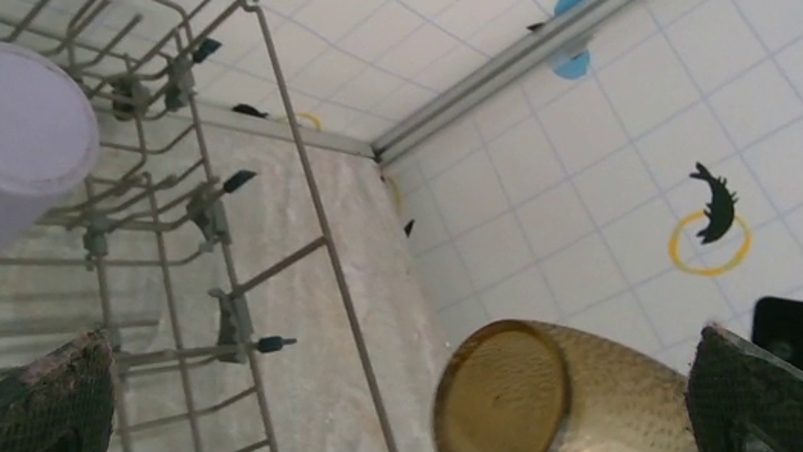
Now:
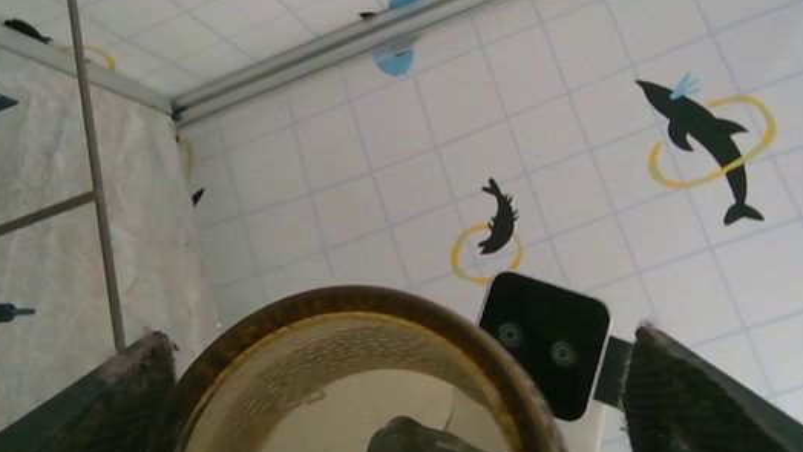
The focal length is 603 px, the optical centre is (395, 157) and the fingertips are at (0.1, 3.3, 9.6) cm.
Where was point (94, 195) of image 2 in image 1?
[324, 239]
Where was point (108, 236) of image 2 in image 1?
[341, 273]
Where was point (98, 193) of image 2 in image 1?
[328, 237]
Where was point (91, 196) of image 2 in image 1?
[322, 241]
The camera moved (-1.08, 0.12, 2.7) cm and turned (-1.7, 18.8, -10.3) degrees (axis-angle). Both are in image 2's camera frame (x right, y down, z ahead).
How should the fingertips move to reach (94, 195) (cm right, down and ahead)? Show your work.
Same point in image 1: (324, 239)
Lens distortion: small
Without the rotation = (324, 239) rotated by (1.7, -18.8, 10.3) degrees = (95, 194)
Shift in x = 95 - 94 = 1 px, too small to triangulate
Depth by eye ≈ 28.0 cm
Right of the camera = (x - centre x) × depth / focal length = (94 - 395) × 28.0 / 603 = -14.0 cm
Down from the camera = (y - centre y) × depth / focal length = (195 - 157) × 28.0 / 603 = 1.8 cm
Offset = (right, down, depth) - fingertips = (-14.0, 1.8, 28.0) - (0.1, 3.3, 9.6) = (-14.1, -1.5, 18.4) cm
Between the fingers? no
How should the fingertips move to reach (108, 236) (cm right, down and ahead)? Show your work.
Same point in image 1: (341, 273)
Lens distortion: small
Without the rotation = (341, 273) rotated by (1.7, -18.8, 10.3) degrees = (108, 233)
Shift in y = 233 - 236 = -3 px, too small to triangulate
Depth by eye ≈ 27.7 cm
Right of the camera = (x - centre x) × depth / focal length = (108 - 395) × 27.7 / 603 = -13.2 cm
Down from the camera = (y - centre y) × depth / focal length = (236 - 157) × 27.7 / 603 = 3.6 cm
Offset = (right, down, depth) - fingertips = (-13.2, 3.6, 27.7) - (0.1, 3.3, 9.6) = (-13.3, 0.3, 18.1) cm
Between the fingers? no
